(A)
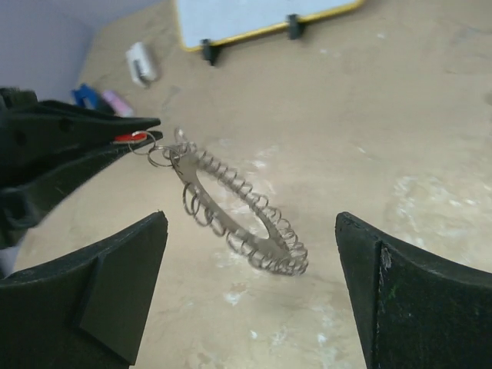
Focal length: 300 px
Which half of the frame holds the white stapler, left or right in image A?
Left.
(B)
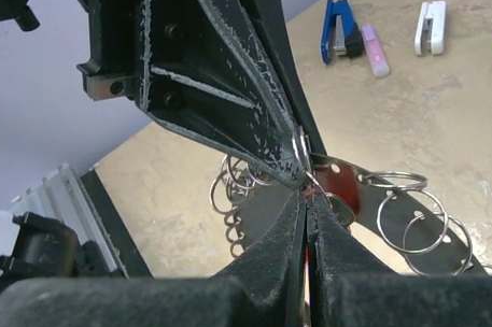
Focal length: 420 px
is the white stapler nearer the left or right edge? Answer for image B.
Right.
